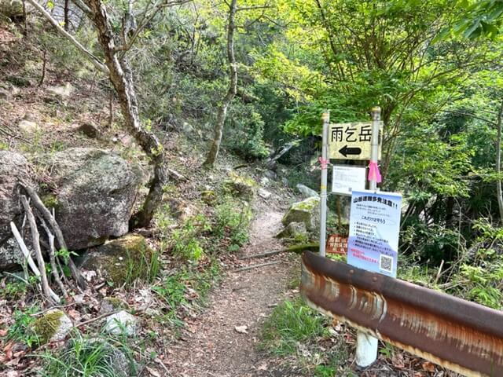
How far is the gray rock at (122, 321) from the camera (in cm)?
327.9
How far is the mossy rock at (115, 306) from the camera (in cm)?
366.8
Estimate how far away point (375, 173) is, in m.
2.79
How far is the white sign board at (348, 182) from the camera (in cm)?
300.8
